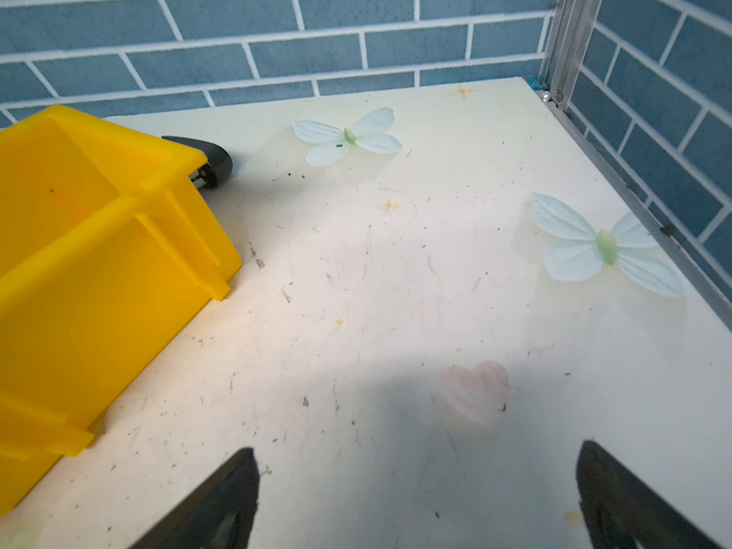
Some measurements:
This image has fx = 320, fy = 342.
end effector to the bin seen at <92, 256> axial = 6.4 cm
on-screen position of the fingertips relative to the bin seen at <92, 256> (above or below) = below
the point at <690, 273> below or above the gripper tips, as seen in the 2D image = above
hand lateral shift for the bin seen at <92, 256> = 13.2 cm to the left
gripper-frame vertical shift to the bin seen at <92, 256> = 3.3 cm up
